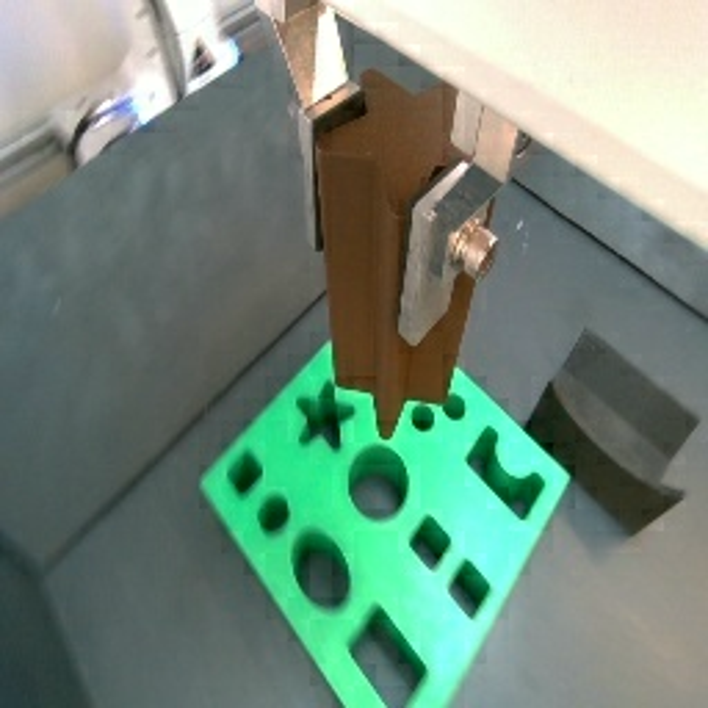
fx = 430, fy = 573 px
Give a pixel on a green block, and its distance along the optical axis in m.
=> (374, 526), 0.357 m
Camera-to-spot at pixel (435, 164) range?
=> ~0.130 m
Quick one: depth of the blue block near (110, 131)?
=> This photo doesn't show any blue block.
